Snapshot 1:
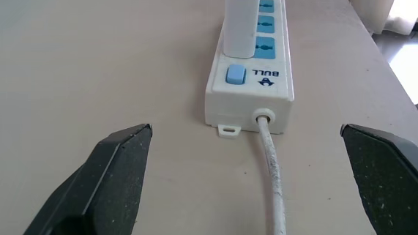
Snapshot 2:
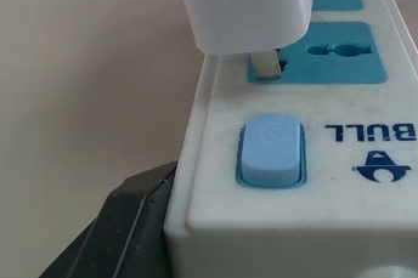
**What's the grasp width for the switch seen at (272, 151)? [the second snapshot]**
0.012m

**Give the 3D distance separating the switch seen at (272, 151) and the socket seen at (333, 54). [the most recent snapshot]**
0.047m

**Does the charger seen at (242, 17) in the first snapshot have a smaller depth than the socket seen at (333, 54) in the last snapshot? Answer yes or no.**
no

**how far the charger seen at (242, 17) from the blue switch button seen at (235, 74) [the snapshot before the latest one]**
0.037m

